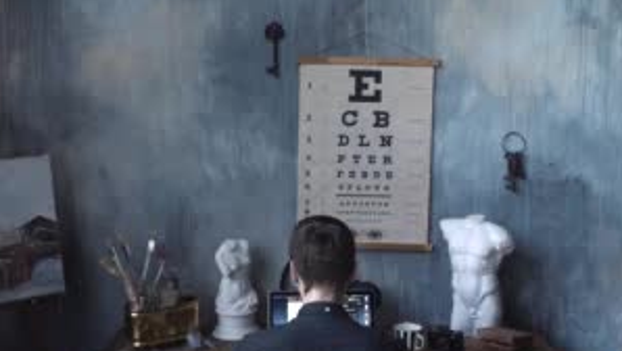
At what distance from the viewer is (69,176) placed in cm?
284

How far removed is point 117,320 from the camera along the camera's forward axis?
2.91 m

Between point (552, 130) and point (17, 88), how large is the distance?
166 centimetres

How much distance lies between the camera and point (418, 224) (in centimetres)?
289

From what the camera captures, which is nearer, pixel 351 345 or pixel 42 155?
pixel 351 345

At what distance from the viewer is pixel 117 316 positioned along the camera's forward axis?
291 cm

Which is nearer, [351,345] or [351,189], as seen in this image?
[351,345]

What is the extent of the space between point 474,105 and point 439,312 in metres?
0.67

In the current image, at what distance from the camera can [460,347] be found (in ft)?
8.63

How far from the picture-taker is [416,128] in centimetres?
286

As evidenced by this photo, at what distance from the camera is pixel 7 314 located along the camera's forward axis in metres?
2.89

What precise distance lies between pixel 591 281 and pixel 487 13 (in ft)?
3.05

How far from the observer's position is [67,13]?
279 centimetres

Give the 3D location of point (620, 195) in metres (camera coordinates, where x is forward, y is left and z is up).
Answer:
(2.93, -1.00, -0.06)

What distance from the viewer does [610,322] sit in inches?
118

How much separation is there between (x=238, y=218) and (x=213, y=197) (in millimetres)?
102

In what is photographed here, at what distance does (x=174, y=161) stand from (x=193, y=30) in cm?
41

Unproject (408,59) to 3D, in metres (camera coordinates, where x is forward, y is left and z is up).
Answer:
(2.84, -0.30, 0.36)

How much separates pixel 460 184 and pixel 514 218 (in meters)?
0.21

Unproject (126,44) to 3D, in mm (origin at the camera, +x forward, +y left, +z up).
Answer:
(2812, 559, 395)
